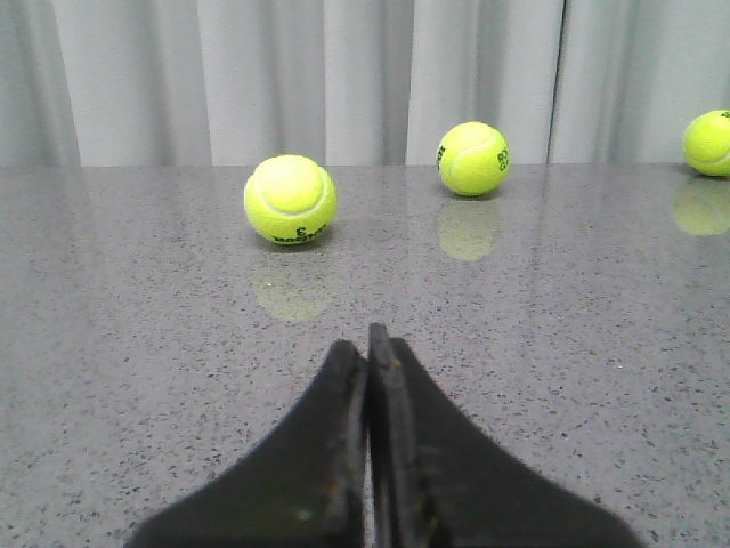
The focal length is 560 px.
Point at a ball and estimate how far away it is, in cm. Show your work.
Position in the image: (290, 193)
Edges: (253, 173), (326, 227)
Apparent size = sqrt((326 - 253)**2 + (227 - 173)**2) = 91 px
Real size ~ 6.7 cm
Depth = focal length * real size / apparent size = 560 * 6.7 / 91 = 41.2 cm
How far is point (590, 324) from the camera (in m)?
0.314
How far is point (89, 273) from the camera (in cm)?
40.8
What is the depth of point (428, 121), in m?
0.642
